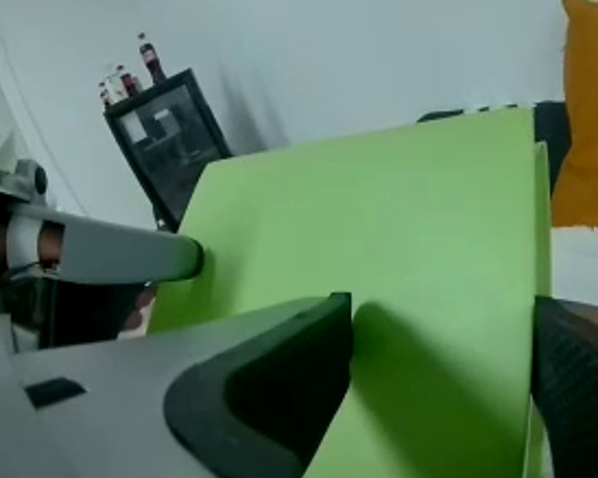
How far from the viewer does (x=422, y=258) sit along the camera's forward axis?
0.341 feet

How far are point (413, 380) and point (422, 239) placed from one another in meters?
0.045

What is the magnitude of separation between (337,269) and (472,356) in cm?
5.6

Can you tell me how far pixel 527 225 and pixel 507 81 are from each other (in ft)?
2.003

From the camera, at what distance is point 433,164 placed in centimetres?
10.7

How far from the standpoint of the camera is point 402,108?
788mm

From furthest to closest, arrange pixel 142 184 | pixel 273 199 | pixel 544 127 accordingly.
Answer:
1. pixel 142 184
2. pixel 544 127
3. pixel 273 199

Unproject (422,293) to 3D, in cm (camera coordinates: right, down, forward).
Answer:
(3.7, 1.8, 10.2)

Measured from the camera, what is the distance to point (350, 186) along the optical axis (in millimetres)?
131

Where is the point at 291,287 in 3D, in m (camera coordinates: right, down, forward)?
(-0.003, 0.019, 0.141)

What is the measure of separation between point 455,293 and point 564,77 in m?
0.472

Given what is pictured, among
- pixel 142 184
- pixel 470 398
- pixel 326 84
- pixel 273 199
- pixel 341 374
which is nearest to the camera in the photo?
pixel 470 398

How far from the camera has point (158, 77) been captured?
136.0 centimetres

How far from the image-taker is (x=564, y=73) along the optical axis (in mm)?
330

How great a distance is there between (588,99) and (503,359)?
1.371 feet

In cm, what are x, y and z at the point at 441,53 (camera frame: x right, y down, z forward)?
(28.6, -39.4, 58.7)

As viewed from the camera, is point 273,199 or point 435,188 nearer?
point 435,188

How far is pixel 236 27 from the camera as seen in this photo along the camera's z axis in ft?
4.119

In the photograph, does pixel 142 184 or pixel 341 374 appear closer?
pixel 341 374

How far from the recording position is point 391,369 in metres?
0.107

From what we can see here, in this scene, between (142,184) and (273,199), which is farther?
(142,184)

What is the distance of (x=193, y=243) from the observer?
0.184 metres

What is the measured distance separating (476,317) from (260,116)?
159.4cm
